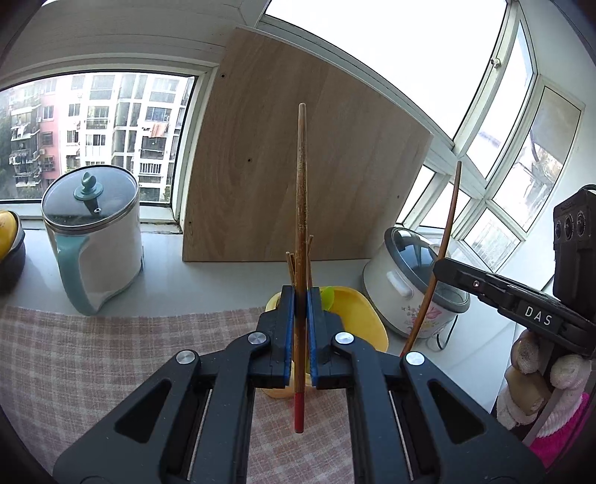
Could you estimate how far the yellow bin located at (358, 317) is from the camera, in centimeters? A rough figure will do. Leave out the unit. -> 30
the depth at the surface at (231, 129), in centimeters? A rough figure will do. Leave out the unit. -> 31
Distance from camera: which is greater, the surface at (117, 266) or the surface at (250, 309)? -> surface at (250, 309)
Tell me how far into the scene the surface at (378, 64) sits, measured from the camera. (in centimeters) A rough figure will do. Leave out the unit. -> 43
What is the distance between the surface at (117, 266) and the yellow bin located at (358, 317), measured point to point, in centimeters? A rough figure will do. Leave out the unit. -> 35
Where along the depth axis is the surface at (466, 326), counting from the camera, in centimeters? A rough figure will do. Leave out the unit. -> 60
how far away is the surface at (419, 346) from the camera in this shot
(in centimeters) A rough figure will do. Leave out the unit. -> 45
